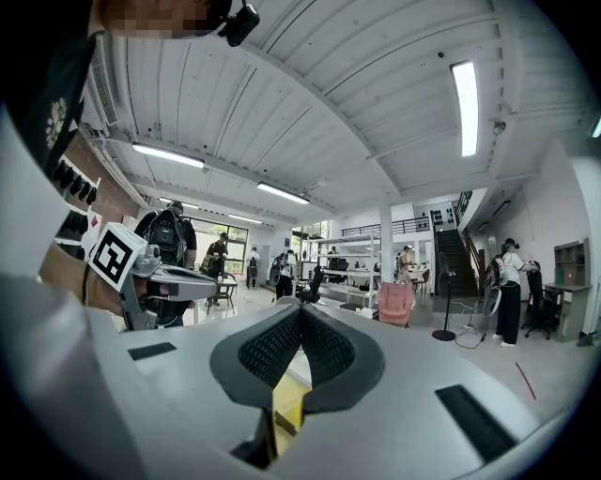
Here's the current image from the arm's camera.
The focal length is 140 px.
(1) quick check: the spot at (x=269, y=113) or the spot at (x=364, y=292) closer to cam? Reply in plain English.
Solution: In the depth comparison of the spot at (x=269, y=113) and the spot at (x=364, y=292), the closer one is the spot at (x=269, y=113).
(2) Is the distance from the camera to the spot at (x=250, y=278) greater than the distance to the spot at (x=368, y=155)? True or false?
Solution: True.
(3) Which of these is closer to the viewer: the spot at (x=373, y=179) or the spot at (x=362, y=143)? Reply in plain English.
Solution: In this photo, of the spot at (x=373, y=179) and the spot at (x=362, y=143), the one closer to the camera is the spot at (x=362, y=143).
